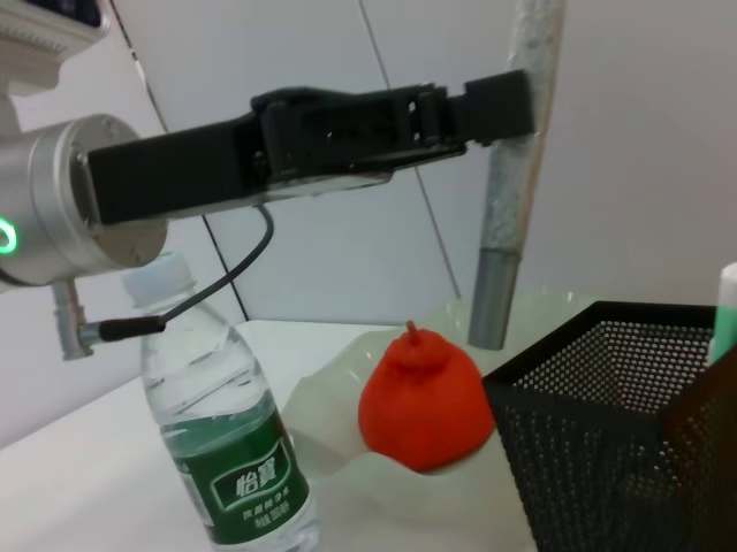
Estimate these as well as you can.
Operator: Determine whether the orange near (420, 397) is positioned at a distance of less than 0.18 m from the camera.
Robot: No.
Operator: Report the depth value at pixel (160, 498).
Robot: 51 cm.
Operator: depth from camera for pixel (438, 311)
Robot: 52 cm.
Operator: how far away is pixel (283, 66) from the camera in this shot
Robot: 66 cm.
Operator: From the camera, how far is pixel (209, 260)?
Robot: 91 cm.
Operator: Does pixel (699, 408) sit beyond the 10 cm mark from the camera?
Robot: Yes.
